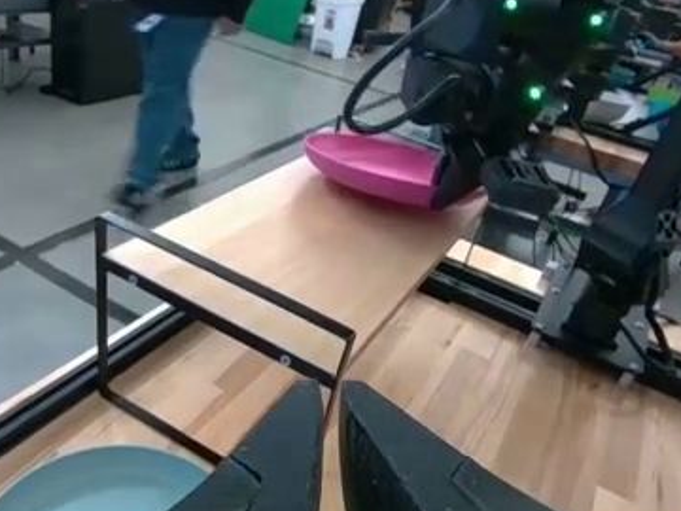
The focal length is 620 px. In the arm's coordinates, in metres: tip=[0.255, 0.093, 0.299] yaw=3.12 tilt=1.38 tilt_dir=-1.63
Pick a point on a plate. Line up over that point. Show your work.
Plate: at (110, 487)
Where the gripper would land: below the image
Error right in the image ≈ -0.088 m
Error up in the image ≈ 0.233 m
Image right, in the arm's axes = (cos(yaw), sin(yaw)) = (cos(3.12), sin(3.12)) = (-1.000, 0.022)
Image up, in the arm's axes = (-sin(yaw), cos(yaw)) = (-0.022, -1.000)
Move = error right × image right + error up × image up = -0.088 × (-1.000, 0.022) + 0.233 × (-0.022, -1.000) = (0.083, -0.235) m
Goal = tip + move = (0.255, 0.093) + (0.083, -0.235) = (0.338, -0.142) m
Distance to move = √(0.083² + (-0.235)²) = 0.249 m
Lined up before the move (within 0.02 m)? 0.249 ≥ 0.02, so no
